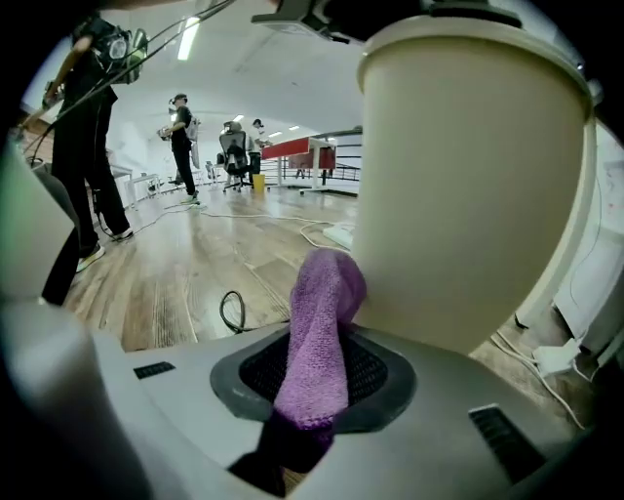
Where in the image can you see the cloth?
[327, 284]

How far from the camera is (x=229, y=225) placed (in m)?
0.782

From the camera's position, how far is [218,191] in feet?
8.105

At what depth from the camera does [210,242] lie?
1.884ft

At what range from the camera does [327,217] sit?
3.166 ft

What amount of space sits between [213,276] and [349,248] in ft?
1.567

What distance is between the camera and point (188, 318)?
246 millimetres

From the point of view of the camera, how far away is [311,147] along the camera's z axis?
1.898 m

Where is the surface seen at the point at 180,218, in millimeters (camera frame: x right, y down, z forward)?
(-1104, -280, 949)

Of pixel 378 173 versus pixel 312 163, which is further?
pixel 312 163

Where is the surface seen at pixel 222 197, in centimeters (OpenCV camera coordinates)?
(-126.8, -75.1, 176.8)

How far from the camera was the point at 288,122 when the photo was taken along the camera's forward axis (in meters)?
3.795

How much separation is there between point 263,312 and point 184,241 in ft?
2.024

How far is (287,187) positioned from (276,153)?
0.814 metres

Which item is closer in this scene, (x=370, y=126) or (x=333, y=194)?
(x=370, y=126)

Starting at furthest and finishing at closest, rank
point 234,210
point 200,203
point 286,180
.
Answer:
1. point 286,180
2. point 200,203
3. point 234,210

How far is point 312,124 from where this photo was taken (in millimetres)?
4051

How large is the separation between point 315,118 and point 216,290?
5.634m
